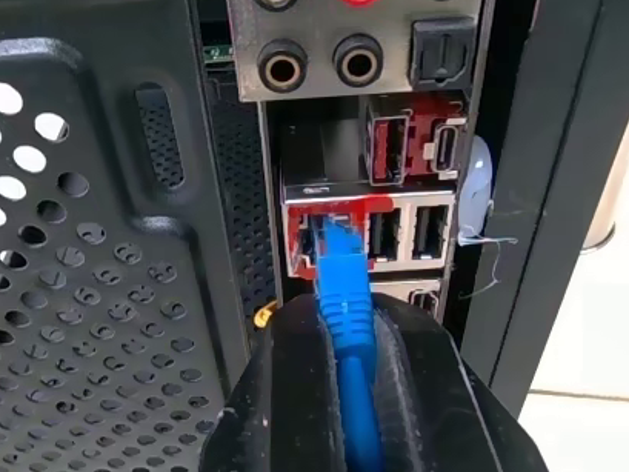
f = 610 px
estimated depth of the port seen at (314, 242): 11.5 centimeters
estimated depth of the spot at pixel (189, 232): 11.3 centimeters
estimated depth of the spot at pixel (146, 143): 10.2 centimeters
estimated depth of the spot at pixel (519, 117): 10.8 centimeters
